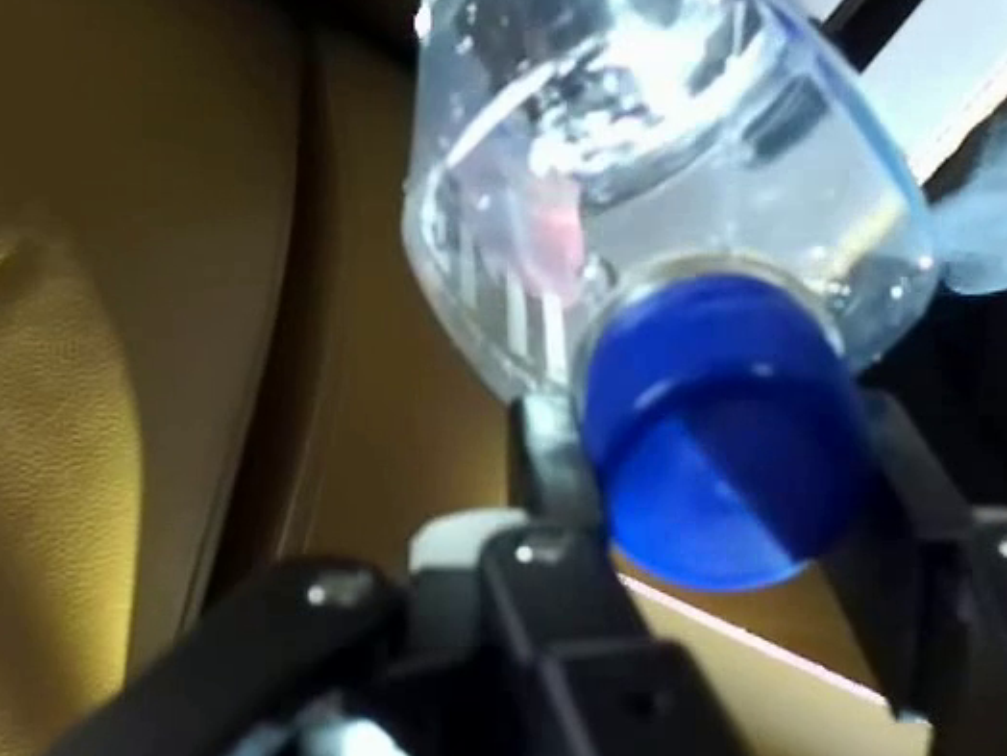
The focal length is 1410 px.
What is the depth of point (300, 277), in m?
0.472
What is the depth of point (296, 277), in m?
0.471
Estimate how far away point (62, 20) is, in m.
0.460
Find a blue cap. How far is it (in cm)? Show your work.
Pixel: (719, 418)
Opposite edges: (676, 284), (773, 584)
Apparent size = √((773 − 676)² + (584 − 284)²) = 315 px
Physical size ≈ 3.5 cm
Depth = focal length × physical size / apparent size = 1410 × 3.5 / 315 = 15.7 cm
